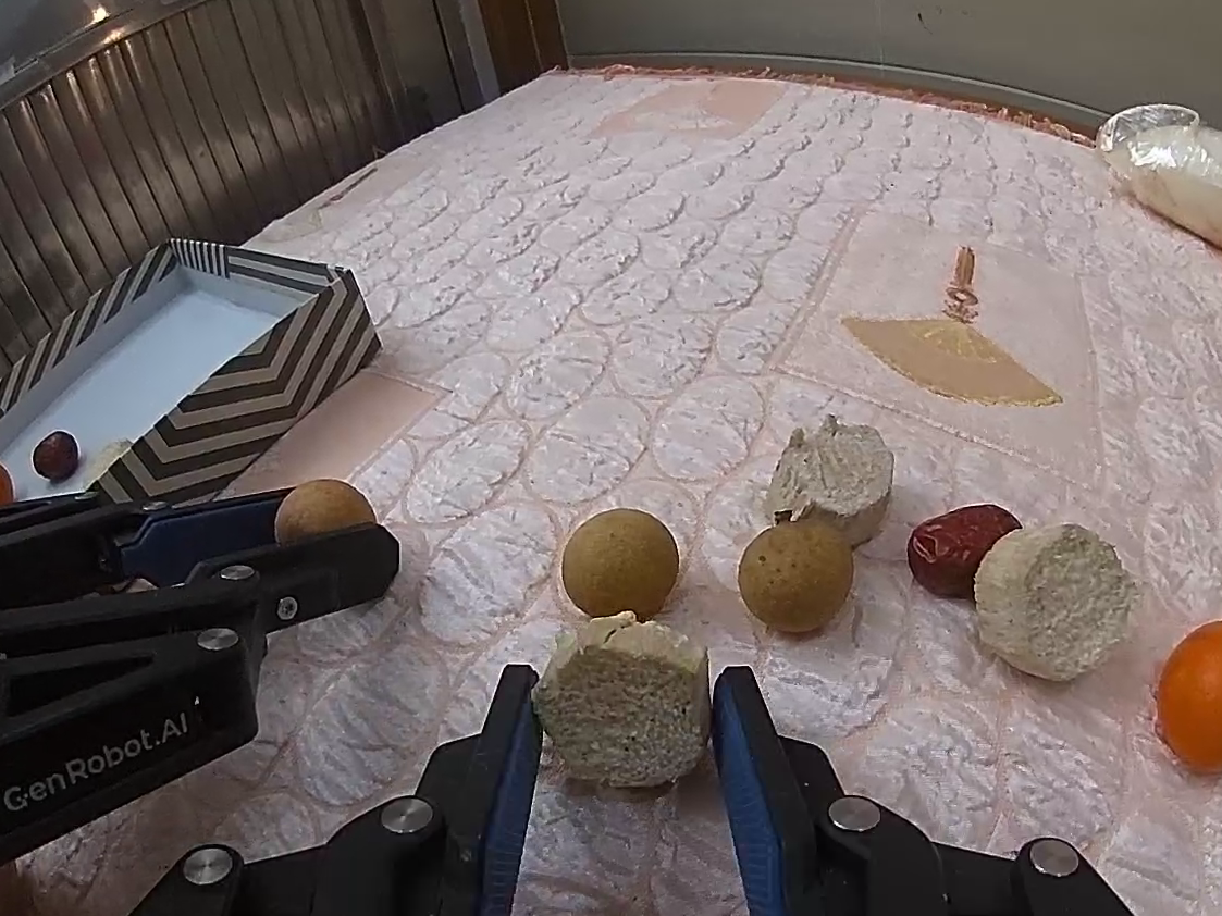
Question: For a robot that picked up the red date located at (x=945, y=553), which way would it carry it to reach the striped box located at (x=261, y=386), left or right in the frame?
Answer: left

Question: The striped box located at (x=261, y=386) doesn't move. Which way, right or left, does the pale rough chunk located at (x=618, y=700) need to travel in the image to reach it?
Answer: left

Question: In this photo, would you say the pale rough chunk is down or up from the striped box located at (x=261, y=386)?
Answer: down

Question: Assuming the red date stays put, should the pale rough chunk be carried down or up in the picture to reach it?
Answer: up

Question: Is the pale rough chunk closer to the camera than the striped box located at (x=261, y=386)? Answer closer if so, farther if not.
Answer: closer

